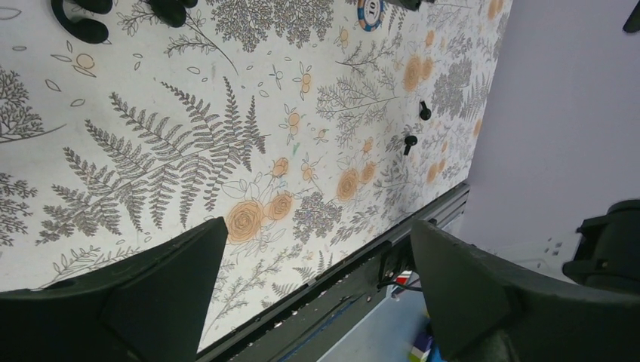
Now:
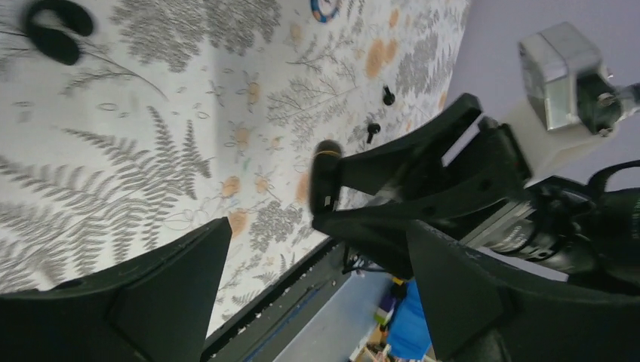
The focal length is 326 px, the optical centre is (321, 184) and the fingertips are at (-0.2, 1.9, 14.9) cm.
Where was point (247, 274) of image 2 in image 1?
[288, 263]
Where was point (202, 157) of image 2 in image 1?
[260, 132]
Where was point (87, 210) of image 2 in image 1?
[166, 157]
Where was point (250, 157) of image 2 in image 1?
[299, 143]
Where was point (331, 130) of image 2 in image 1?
[371, 133]
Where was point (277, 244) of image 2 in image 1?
[317, 239]
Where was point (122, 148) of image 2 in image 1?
[199, 108]
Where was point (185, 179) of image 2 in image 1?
[244, 149]
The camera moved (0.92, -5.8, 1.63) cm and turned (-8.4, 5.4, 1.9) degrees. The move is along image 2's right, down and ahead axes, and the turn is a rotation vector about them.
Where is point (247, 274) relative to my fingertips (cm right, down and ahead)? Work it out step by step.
In image 1: (288, 263)
Lens distortion: small
Without the rotation = (288, 263) rotated by (8.4, -5.4, -1.9) degrees = (260, 216)
Parallax in y = 216 − 274 = -58 px
Pixels from centre = 216 − 184 = 32 px
Depth = (focal length × move down − pixels from centre × move ahead) ÷ parallax = (326 × (-5.8) − 32 × 1.63) ÷ (-58) = (-1890.8 − 52.16) ÷ (-58) = -1942.96 ÷ (-58) = 33.5 cm
Right of the camera = (x − centre x) × depth ÷ focal length = (247 − 321) × 33.5 ÷ 326 = -7.6 cm
Down from the camera = (y − centre y) × depth ÷ focal length = (274 − 184) × 33.5 ÷ 326 = 9.2 cm
Offset = (right, down, depth) − fingertips = (-7.6, 9.2, 33.5) − (-0.2, 1.9, 14.9) = (-7.4, 7.3, 18.6) cm
If I closed now, would that point be between the fingertips? no
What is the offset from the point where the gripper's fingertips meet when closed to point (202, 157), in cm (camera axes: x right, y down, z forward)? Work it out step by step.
In image 1: (260, 132)
Lens distortion: small
Without the rotation = (260, 132) rotated by (8.4, -5.4, -1.9) degrees = (222, 82)
Parallax in y = 82 − 157 = -75 px
Pixels from centre = 82 − 184 = -102 px
Depth = (focal length × move down − pixels from centre × move ahead) ÷ parallax = (326 × (-5.8) − (-102) × 1.63) ÷ (-75) = (-1890.8 − (-166.26)) ÷ (-75) = -1724.54 ÷ (-75) = 23.0 cm
Right of the camera = (x − centre x) × depth ÷ focal length = (202 − 321) × 23.0 ÷ 326 = -8.4 cm
Down from the camera = (y − centre y) × depth ÷ focal length = (157 − 184) × 23.0 ÷ 326 = -1.9 cm
Offset = (right, down, depth) − fingertips = (-8.4, -1.9, 23.0) − (-0.2, 1.9, 14.9) = (-8.2, -3.8, 8.1) cm
If I closed now, would that point be between the fingertips? no
